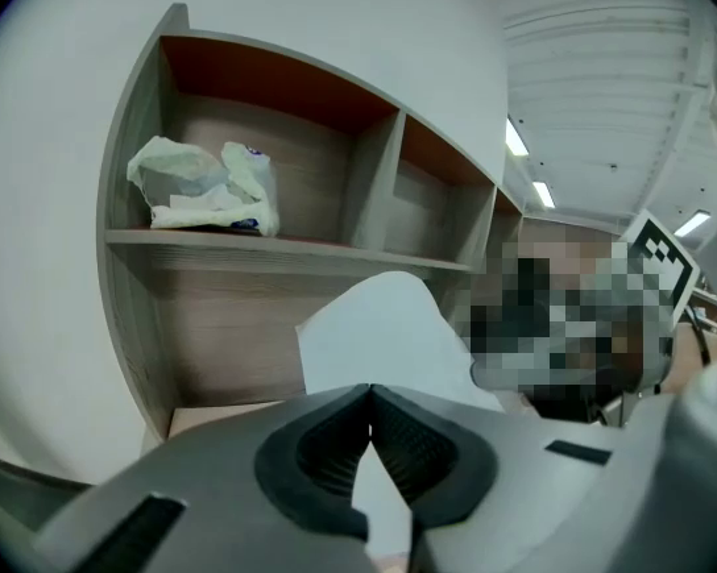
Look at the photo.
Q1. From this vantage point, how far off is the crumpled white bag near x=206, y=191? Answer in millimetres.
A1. The camera is 158 mm from the crumpled white bag near x=206, y=191.

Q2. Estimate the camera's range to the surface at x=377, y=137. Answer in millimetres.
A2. The surface at x=377, y=137 sits about 257 mm away.

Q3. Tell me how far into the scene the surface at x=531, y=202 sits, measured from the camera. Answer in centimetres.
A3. Maybe 314.7 cm.

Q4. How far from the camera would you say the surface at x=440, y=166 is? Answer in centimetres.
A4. Looks like 37.2 cm.

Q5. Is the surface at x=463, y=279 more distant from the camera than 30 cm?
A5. yep

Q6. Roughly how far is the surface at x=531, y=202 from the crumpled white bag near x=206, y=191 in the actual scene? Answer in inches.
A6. That's roughly 200.2 in.

